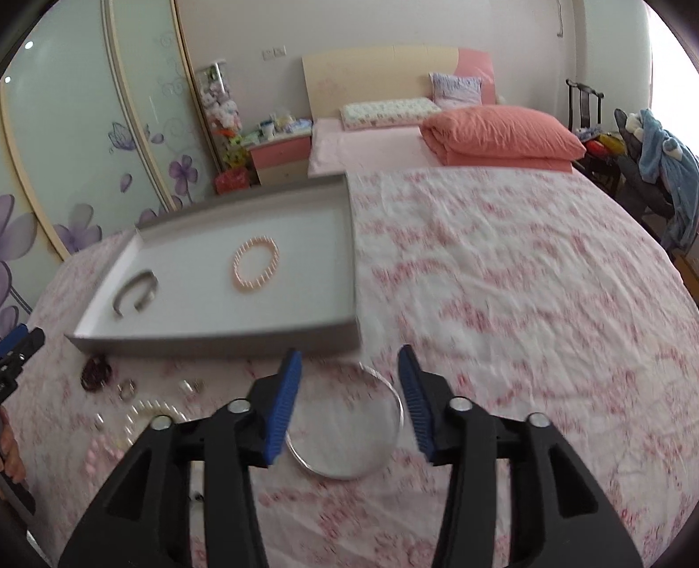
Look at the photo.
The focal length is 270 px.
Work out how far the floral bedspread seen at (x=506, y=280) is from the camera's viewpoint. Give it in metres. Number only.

0.196

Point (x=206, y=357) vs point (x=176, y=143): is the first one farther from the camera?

no

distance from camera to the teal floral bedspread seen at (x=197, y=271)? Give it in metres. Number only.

not in the image

